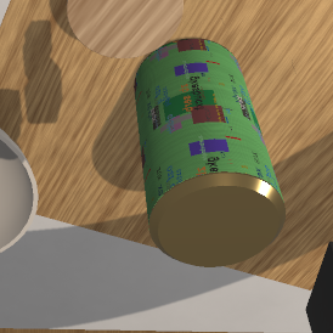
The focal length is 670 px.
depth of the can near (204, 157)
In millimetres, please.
approximately 318 mm

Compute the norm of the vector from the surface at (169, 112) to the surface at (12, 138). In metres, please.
approximately 0.134 m

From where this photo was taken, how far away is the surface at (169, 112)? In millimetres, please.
approximately 350 mm

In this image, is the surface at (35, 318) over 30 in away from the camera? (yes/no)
no

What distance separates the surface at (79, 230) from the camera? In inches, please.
approximately 19.8 in

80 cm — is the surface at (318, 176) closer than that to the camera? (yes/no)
yes

